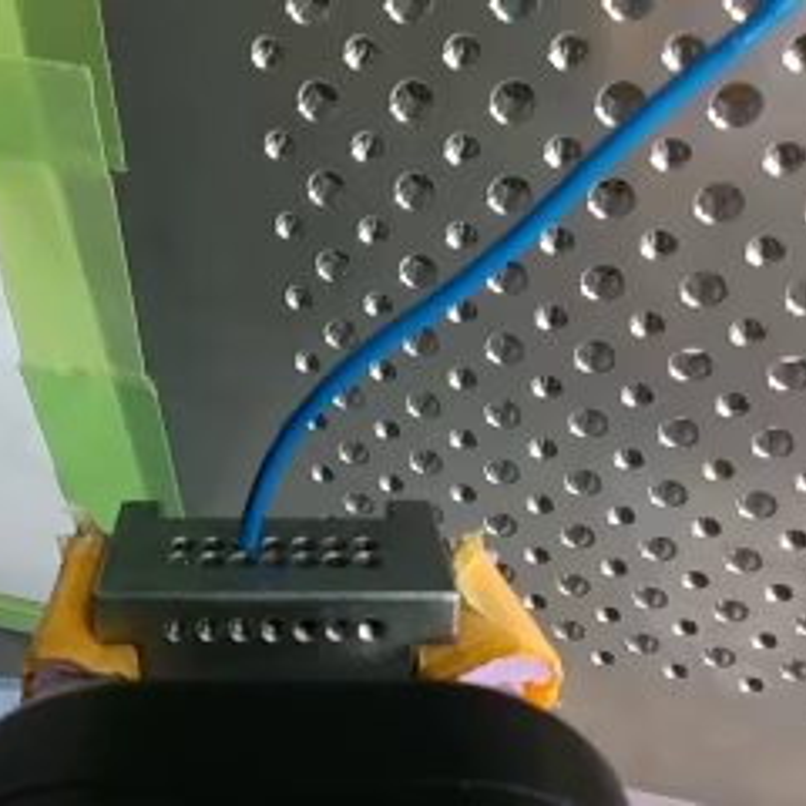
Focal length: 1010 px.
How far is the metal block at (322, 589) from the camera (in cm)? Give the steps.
Real size: about 4.0 cm
Edges: (99, 589), (455, 589)
Apparent size = 455 - 99 = 356 px
Distance = focal length * real size / apparent size = 1010 * 4.0 / 356 = 11.3 cm
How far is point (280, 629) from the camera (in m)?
0.117
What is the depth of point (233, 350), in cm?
27.3
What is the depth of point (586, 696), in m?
0.320
